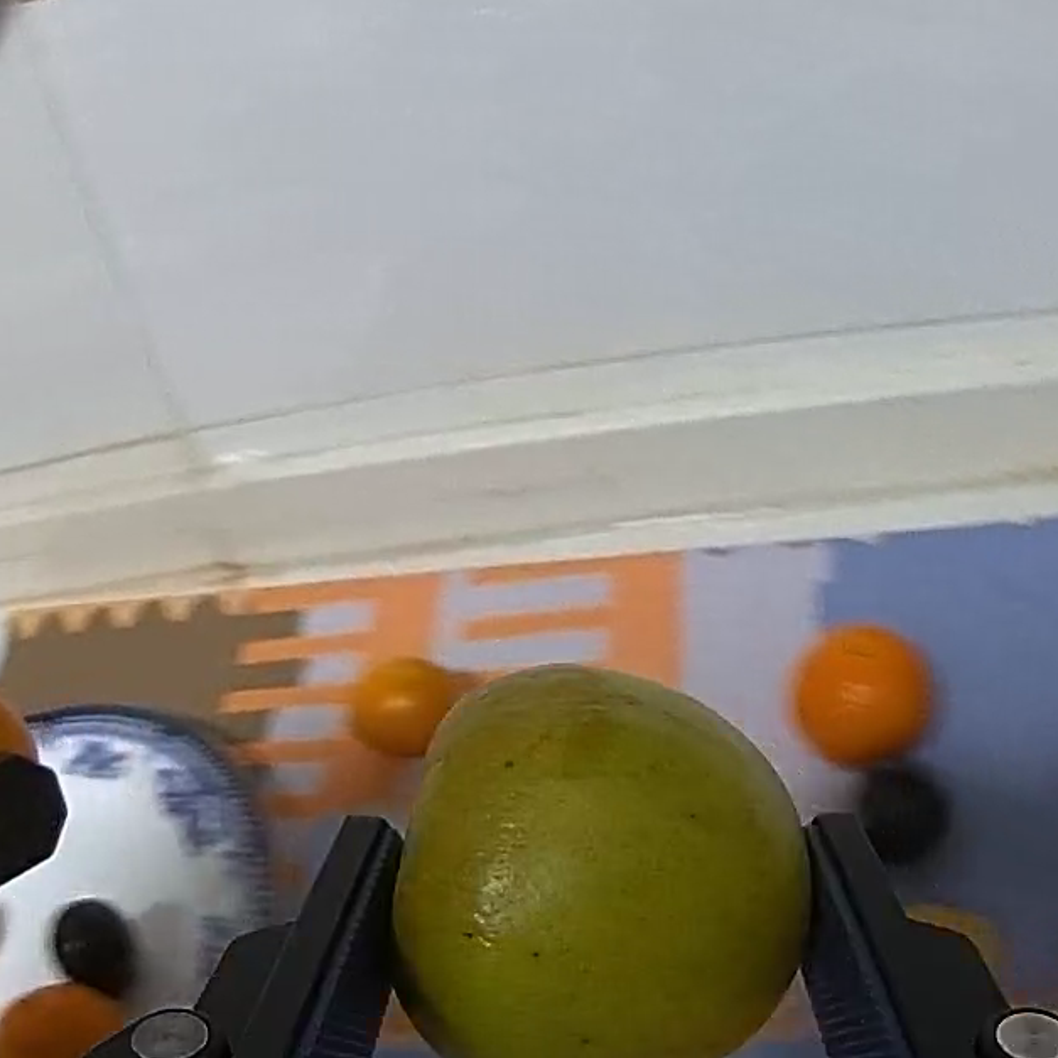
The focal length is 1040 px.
Q1. What gripper opening do I need for the small orange at [858, 696]?
Options: 2.0 cm | 7.3 cm | 3.8 cm | 1.0 cm
A1. 3.8 cm

Q2. How far is it from the small orange at [858, 696] over to the large green-yellow fruit at [604, 863]?
Options: 18.7 cm | 39.4 cm
A2. 18.7 cm

Q3. distance camera the large green-yellow fruit
Options: 66.2 cm | 9.2 cm | 34.3 cm | 17.8 cm
A3. 9.2 cm

